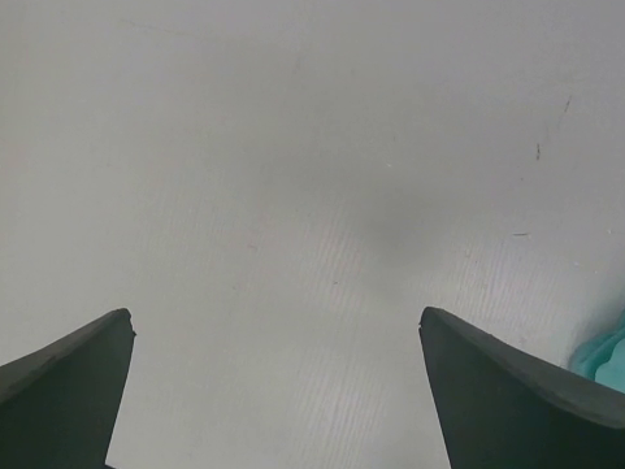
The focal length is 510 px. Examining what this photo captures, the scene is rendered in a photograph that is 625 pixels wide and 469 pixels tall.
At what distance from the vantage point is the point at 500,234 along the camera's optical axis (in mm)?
437

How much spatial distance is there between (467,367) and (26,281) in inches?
20.88

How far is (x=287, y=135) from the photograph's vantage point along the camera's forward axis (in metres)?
0.466

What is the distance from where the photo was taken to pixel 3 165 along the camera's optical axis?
522 millimetres

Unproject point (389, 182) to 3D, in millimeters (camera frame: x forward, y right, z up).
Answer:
(452, 66, 45)

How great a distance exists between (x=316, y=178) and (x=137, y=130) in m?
0.186

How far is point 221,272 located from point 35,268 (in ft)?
0.692

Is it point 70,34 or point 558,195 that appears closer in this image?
point 558,195

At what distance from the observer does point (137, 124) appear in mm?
493

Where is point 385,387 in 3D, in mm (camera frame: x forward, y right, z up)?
(457, 65, -139)

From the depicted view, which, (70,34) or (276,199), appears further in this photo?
(70,34)

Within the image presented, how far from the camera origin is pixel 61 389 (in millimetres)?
97

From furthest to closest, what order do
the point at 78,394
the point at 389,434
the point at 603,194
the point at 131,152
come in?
the point at 131,152
the point at 389,434
the point at 603,194
the point at 78,394

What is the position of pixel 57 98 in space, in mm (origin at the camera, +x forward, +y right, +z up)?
(508, -261, 140)

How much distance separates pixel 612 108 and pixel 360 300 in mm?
255

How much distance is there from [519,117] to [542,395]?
391 millimetres

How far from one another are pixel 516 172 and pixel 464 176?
0.135ft

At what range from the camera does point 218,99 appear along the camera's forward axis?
0.477 metres

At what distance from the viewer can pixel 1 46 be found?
518 mm

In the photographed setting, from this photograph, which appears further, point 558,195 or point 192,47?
point 192,47

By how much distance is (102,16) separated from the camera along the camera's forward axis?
0.497 meters

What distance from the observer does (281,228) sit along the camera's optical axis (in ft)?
1.541

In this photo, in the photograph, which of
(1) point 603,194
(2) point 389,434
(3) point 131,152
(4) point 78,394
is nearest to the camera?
(4) point 78,394
